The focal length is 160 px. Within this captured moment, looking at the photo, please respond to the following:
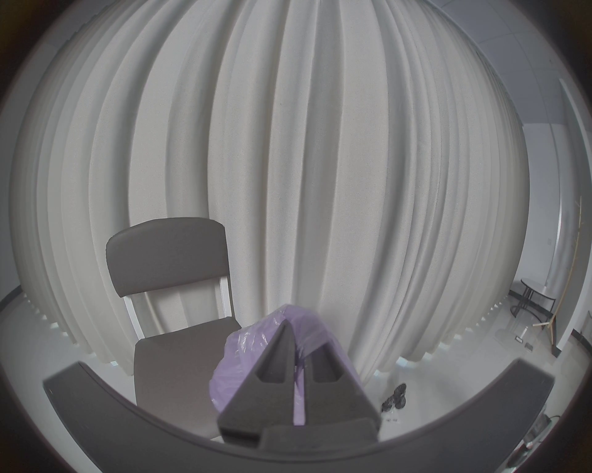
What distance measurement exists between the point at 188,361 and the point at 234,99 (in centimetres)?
75.4

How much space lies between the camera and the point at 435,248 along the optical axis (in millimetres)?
504

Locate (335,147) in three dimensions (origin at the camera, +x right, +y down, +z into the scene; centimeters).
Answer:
(10.8, -24.6, 39.7)

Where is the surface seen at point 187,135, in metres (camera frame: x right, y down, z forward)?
(-0.339, -0.319, 0.385)

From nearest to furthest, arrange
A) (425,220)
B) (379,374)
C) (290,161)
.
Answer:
(290,161), (425,220), (379,374)

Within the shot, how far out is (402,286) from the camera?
448 millimetres

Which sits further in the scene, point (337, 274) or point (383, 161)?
point (337, 274)

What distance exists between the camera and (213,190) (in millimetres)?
481

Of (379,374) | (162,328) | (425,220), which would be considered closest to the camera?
(425,220)

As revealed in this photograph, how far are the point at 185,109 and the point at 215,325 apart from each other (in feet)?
2.426

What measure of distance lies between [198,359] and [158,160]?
597 millimetres

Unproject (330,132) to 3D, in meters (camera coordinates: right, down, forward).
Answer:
(0.088, -0.271, 0.366)

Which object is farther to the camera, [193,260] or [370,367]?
[370,367]

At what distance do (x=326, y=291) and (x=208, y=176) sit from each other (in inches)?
21.72

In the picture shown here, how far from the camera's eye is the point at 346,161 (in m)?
0.411

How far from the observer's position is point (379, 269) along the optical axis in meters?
0.485

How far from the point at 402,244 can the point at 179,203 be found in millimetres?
692

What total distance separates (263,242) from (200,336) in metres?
0.391

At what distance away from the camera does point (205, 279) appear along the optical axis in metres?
0.483

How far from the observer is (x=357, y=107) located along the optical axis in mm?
360

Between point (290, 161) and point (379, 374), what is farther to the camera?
point (379, 374)

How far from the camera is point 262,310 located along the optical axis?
1.652 ft

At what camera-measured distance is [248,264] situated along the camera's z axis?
0.461 m
